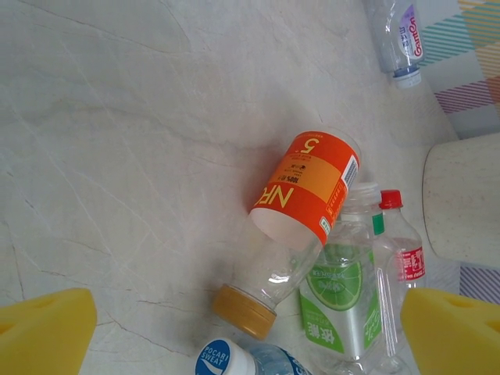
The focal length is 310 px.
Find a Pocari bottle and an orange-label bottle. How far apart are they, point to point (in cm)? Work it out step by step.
Pocari bottle: at (221, 357), depth: about 17.0 cm
Orange-label bottle: at (311, 180), depth: about 21.1 cm
Gap across the image: about 11.6 cm
Depth gap = 21.1 - 17.0 = 4.1 cm
Total distance = sqrt(gap across the image^2 + depth gap^2) = sqrt(11.6^2 + 4.1^2) = 12.3 cm
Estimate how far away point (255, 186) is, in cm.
24.6
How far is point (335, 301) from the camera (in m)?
0.237
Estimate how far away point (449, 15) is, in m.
0.461
